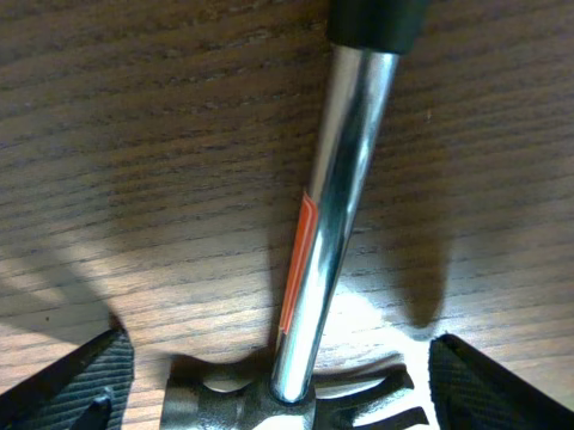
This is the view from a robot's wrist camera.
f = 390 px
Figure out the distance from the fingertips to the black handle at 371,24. About 2.9 in from the black handle at 371,24.
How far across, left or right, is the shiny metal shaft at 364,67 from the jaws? About 0.5 in to the right.
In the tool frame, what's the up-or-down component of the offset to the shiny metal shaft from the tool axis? A correction of 2.6 in up.
